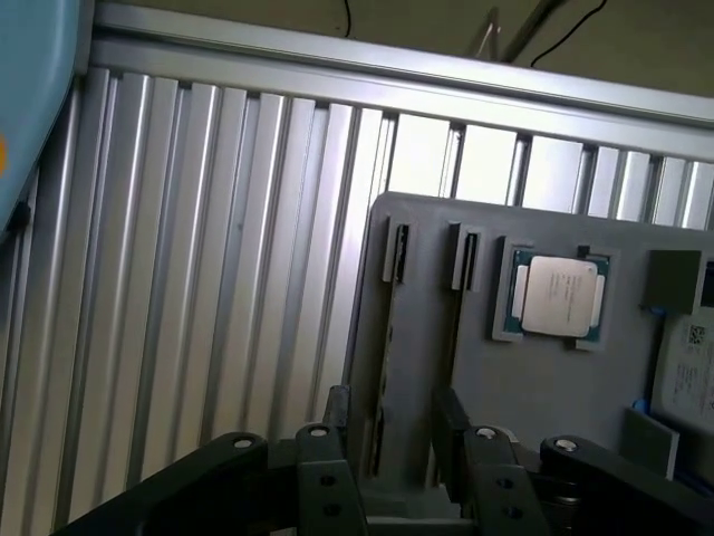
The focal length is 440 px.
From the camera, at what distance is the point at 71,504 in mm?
259

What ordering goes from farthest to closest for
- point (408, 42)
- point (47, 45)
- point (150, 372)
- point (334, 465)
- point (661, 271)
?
point (408, 42)
point (150, 372)
point (661, 271)
point (47, 45)
point (334, 465)

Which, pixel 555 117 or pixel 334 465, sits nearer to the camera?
pixel 334 465

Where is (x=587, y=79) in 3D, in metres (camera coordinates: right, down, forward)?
(0.135, -0.113, 0.254)

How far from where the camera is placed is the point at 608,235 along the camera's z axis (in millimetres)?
250

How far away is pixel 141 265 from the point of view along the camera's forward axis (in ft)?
0.839

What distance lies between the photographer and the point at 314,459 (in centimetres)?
9.2

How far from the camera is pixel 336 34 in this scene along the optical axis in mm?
1084

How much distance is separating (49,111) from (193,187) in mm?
75

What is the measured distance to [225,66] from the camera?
0.825 feet

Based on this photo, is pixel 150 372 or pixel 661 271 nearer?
pixel 661 271

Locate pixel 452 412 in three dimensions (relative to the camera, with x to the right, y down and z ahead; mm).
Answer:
(28, 40, 125)

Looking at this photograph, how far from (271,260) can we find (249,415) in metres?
0.093

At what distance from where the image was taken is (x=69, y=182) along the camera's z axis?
25.4 cm

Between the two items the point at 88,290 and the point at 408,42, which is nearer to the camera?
the point at 88,290

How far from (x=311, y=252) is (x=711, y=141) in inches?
9.64

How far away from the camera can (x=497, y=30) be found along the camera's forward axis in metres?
1.075

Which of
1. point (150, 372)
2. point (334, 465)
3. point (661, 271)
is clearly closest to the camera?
point (334, 465)

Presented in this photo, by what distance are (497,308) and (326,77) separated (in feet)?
0.535

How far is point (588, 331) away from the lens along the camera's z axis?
24.1 centimetres

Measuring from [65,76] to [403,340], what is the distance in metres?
0.220

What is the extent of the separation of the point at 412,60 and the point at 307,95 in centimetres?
6.3

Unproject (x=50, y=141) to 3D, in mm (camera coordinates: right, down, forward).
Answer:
(-177, -76, 252)
